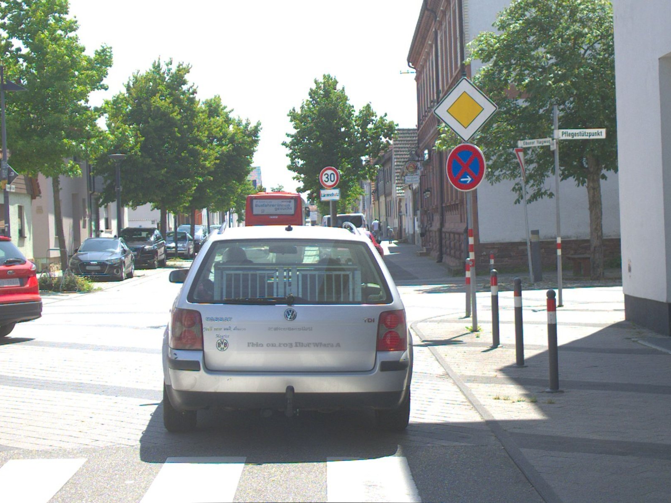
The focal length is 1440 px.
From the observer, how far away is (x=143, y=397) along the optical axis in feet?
40.3

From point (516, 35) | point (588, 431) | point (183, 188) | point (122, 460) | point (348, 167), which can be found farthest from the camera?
point (183, 188)

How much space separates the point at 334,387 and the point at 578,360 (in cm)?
612

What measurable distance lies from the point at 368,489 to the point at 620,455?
182cm

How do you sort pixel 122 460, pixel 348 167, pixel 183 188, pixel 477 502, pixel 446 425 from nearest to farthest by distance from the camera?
pixel 477 502
pixel 122 460
pixel 446 425
pixel 348 167
pixel 183 188

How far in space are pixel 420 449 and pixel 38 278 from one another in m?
10.2

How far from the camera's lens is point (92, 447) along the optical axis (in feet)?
31.6

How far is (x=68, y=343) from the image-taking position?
17.9 metres

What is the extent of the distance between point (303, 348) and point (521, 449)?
5.14 ft

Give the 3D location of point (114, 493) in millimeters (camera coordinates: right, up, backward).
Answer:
(-1231, -1340, -8001)

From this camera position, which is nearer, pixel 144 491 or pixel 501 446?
pixel 144 491

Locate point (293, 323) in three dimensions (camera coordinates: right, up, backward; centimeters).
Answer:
(-26, -45, -898)

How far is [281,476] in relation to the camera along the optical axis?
8537mm

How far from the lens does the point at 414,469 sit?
344 inches

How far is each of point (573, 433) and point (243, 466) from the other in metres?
2.45

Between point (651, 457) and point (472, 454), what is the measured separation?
3.73ft

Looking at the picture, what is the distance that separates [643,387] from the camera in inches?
479

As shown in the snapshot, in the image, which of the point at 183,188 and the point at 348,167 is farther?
the point at 183,188

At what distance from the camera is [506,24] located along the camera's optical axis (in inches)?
1573

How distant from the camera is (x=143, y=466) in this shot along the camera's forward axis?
886cm

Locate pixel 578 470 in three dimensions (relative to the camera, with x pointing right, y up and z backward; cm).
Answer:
(144, -129, -854)

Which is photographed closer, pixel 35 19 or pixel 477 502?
pixel 477 502

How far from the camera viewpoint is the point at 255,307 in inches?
355
